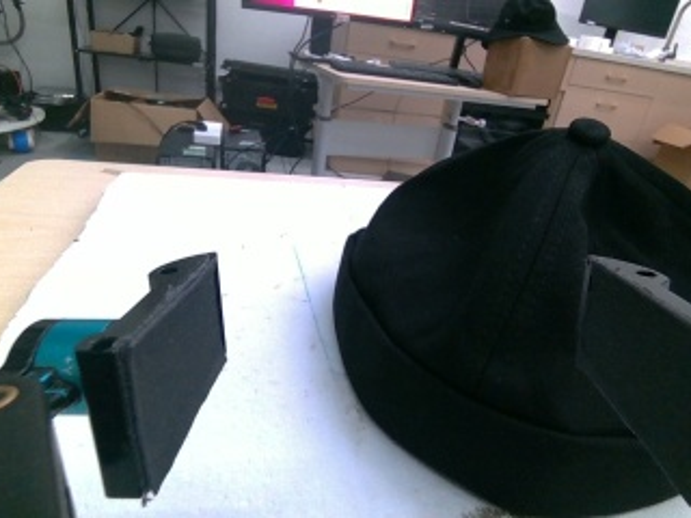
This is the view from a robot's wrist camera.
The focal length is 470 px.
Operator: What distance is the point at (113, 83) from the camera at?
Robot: About 281.8 centimetres.
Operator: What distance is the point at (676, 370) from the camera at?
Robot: About 7.3 centimetres.
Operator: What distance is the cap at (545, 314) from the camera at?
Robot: About 15.8 centimetres.
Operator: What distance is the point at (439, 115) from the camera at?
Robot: About 255.6 centimetres.
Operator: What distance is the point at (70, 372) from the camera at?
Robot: About 7.5 centimetres.
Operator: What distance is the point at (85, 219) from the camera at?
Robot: About 34.9 centimetres.
